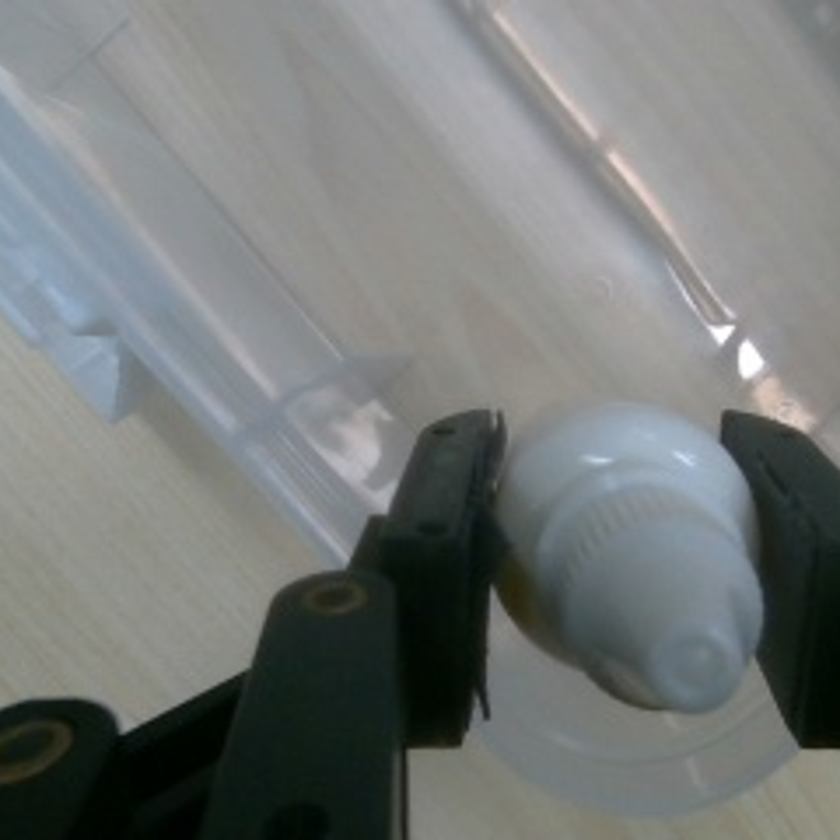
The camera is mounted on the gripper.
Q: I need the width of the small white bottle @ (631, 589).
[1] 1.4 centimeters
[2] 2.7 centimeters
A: 2
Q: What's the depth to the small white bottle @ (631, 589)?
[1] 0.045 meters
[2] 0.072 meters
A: 2
